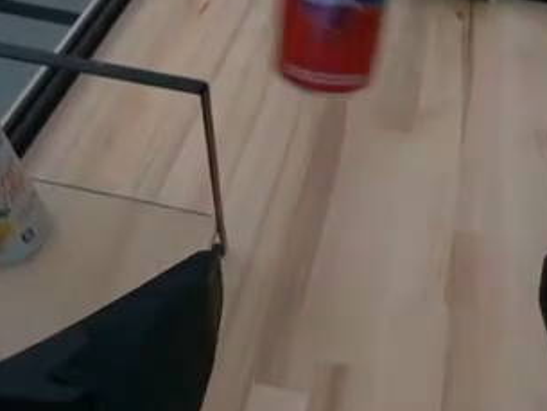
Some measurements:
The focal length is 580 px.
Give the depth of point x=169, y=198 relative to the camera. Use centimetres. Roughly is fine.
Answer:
52
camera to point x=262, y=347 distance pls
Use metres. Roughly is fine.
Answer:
0.44
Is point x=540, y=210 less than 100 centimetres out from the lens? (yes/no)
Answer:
yes
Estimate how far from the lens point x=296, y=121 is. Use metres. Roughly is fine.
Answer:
0.57
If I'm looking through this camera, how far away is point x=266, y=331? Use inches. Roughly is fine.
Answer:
17
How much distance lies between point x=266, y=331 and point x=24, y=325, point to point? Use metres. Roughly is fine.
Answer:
0.16
